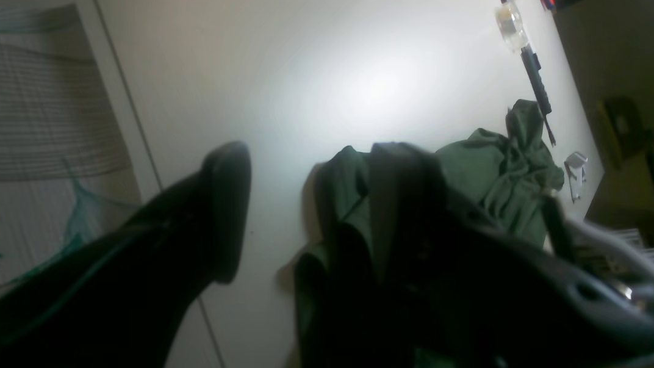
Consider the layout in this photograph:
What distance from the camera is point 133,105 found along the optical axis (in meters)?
0.18

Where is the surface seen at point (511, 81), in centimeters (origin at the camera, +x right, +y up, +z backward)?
(34.4, 19.1, -62.2)

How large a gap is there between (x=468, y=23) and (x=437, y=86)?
206 millimetres

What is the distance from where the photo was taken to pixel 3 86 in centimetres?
14.2

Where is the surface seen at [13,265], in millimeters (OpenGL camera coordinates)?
(-129, -34, -132)

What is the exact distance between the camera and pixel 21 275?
0.437ft

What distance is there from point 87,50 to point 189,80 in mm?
53

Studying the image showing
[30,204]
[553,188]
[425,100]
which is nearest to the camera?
[30,204]

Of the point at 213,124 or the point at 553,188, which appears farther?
the point at 553,188

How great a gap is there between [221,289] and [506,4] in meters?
0.80

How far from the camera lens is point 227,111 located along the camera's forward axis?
0.710 feet

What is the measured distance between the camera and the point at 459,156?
40.5cm

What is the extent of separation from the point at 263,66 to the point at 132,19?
0.286 feet

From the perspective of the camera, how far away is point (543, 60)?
2.732ft

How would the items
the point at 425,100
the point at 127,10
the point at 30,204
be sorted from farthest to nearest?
1. the point at 425,100
2. the point at 127,10
3. the point at 30,204

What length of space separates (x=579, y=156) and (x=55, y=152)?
3.228 ft

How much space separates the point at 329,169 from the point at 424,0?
0.33 meters

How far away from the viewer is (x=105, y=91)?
17.0 centimetres

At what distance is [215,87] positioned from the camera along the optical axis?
0.21m

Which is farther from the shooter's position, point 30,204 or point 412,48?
point 412,48

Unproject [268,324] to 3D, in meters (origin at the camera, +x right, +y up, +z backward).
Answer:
(-0.036, -0.087, -0.203)

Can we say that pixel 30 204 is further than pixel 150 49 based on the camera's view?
No

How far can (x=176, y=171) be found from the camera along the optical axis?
186 mm
